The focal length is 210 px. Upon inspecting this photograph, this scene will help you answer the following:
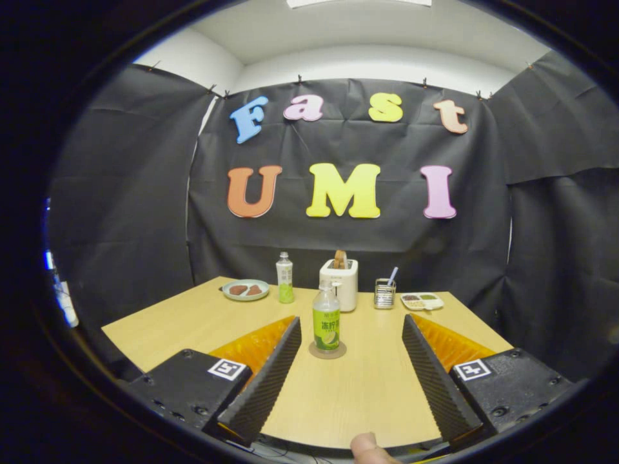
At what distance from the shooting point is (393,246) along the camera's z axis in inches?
35.17

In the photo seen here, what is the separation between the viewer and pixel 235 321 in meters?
0.568

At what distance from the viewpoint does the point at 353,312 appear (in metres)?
0.663

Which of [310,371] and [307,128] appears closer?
[310,371]

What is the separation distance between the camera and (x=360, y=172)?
948mm

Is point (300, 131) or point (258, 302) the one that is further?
point (300, 131)

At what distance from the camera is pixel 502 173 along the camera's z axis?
0.704 metres

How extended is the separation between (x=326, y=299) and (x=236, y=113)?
1393 millimetres

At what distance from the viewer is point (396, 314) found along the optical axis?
60.9 cm

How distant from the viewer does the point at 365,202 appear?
937 millimetres

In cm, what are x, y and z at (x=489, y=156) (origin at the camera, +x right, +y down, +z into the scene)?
(93.8, -49.5, 73.2)

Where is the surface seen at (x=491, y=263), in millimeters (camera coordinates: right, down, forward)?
(900, 187, 738)

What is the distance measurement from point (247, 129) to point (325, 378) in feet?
4.479

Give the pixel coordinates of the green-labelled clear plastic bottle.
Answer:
[327,319]

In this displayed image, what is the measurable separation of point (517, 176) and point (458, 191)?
0.389m

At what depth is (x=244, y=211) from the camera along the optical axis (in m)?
1.065

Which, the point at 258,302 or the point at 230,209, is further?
the point at 230,209

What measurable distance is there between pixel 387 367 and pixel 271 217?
883mm
